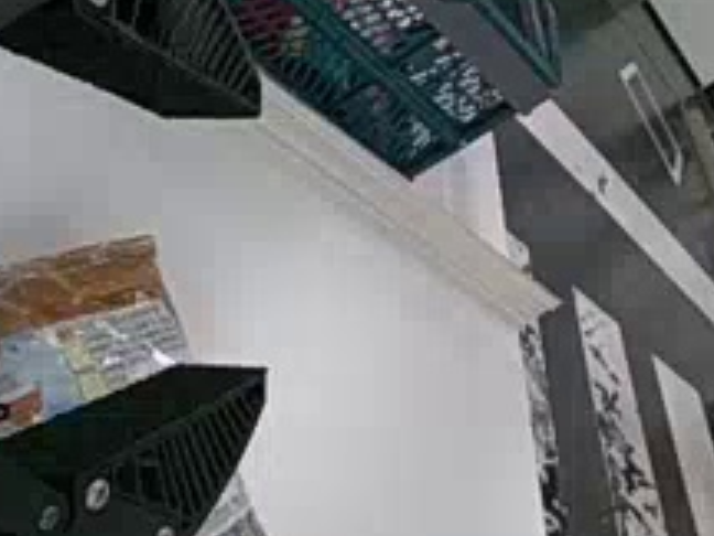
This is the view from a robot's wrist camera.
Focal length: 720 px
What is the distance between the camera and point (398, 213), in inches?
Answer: 21.1
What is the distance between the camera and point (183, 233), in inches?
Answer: 15.7
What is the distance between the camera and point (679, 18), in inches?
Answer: 329.2
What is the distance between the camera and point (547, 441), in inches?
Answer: 83.9
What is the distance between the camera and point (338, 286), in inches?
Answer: 18.7
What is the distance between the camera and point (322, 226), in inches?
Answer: 19.1
